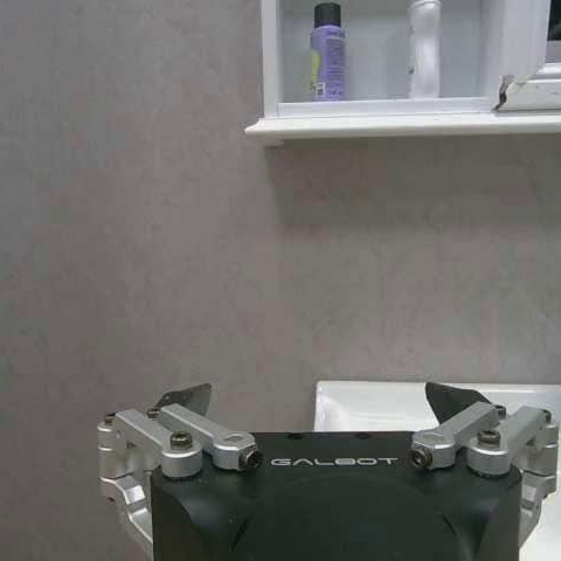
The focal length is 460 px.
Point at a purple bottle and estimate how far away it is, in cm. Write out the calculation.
Position in the image: (329, 35)
Edges: (312, 52), (344, 52)
Span in the image = 344 - 312 = 32 px
Physical span ~ 4.0 cm
Distance = focal length * physical span / span in the image = 460 * 4.0 / 32 = 57.5 cm
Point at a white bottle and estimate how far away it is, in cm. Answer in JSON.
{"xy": [429, 55], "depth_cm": 56.4}
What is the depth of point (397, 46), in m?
0.628
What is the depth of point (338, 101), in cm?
58.2
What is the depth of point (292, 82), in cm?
64.8
